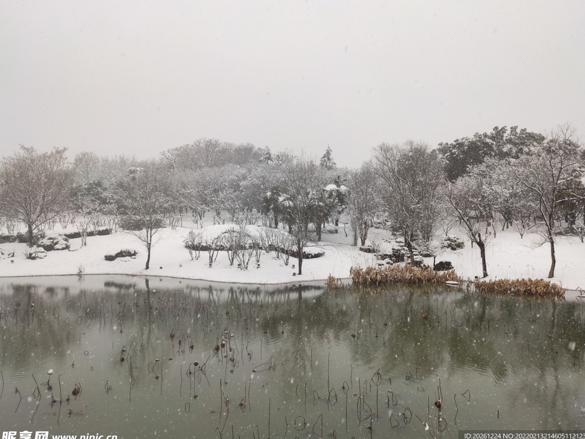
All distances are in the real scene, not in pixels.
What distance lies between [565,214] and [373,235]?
15012 mm

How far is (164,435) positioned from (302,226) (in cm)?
1453

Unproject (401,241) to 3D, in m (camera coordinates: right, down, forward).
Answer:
(8.02, 1.62, 23.44)

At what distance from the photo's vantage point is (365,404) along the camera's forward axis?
20.5ft

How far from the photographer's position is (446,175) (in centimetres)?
3072

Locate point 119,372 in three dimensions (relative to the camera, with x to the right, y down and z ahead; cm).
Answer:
(-405, 358, 750)

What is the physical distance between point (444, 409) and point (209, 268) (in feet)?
52.9

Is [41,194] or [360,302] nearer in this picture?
[360,302]

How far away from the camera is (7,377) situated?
7.28 m

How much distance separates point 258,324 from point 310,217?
15.0 meters

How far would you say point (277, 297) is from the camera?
14856mm

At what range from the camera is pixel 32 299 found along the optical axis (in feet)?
46.4

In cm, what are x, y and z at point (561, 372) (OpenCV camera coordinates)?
(626, 358, 737)

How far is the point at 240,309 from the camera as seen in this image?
12798 mm

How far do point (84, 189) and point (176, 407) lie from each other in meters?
36.0

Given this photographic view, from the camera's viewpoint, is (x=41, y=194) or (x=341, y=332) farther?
(x=41, y=194)

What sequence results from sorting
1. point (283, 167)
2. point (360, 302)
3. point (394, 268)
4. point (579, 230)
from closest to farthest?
point (360, 302) < point (394, 268) < point (579, 230) < point (283, 167)

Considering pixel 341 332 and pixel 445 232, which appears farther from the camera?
pixel 445 232

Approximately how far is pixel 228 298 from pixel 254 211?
80.7 ft

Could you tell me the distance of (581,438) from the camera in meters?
5.28

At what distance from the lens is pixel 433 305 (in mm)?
13122

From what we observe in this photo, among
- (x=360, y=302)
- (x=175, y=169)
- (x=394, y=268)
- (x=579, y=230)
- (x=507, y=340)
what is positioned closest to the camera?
(x=507, y=340)

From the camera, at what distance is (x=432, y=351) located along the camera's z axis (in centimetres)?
863
